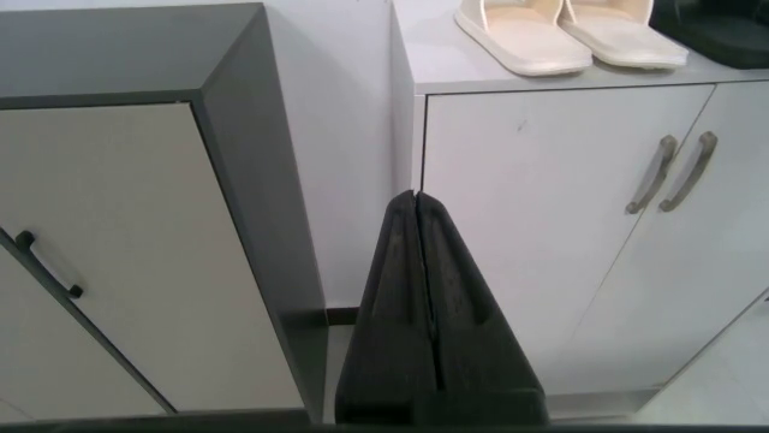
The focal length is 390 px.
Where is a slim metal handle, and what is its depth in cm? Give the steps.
Position in the image: (709, 140)
Opposite edges: (668, 211), (714, 134)
Apparent span = √((714 - 668)² + (211 - 134)²) = 90 px
Actual span ≈ 8.5 cm
Depth = focal length · actual span / apparent span = 390 · 8.5 / 90 = 36.8 cm
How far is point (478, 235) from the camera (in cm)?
41.5
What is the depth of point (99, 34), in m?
0.416
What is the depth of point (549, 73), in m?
0.304
